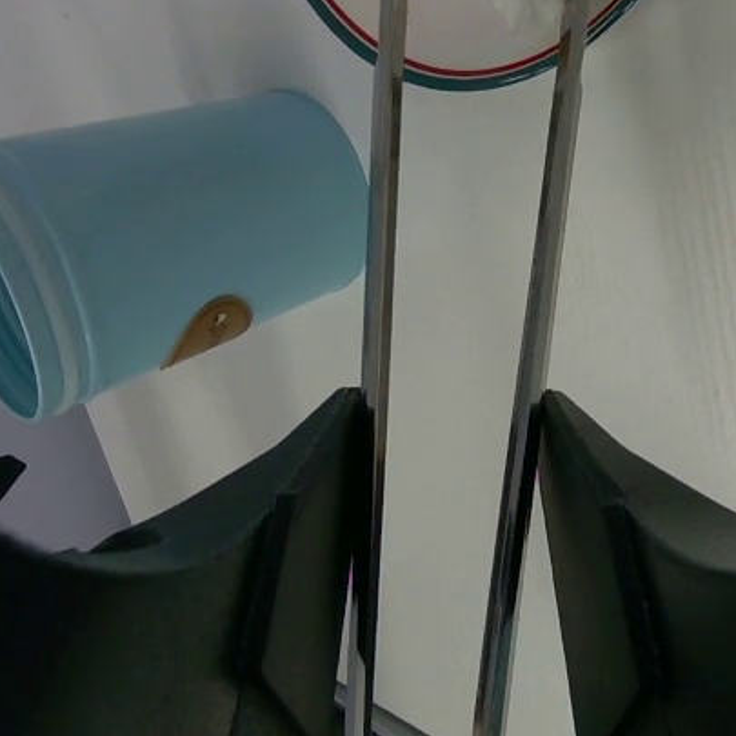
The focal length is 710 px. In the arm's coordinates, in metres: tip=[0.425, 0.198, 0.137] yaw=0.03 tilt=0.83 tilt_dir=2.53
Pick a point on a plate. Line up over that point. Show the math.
Plate: pixel (460, 46)
Going straight down, the gripper lands at: (700, 253)
Gap right in the picture ≈ -0.087 m
Gap up in the picture ≈ 0.063 m
Picture right, in the arm's axes = (cos(yaw), sin(yaw)) = (cos(0.03), sin(0.03)) = (1.000, 0.030)
Picture up, in the arm's axes = (-sin(yaw), cos(yaw)) = (-0.030, 1.000)
Move = gap right × picture right + gap up × picture up = -0.087 × (1.000, 0.030) + 0.063 × (-0.030, 1.000) = (-0.089, 0.060) m
Target = tip + move = (0.425, 0.198) + (-0.089, 0.060) = (0.336, 0.258) m
Distance to move = √((-0.089)² + 0.060²) = 0.107 m
Lined up before moving (within 0.02 m)? 0.107 ≥ 0.02, so no
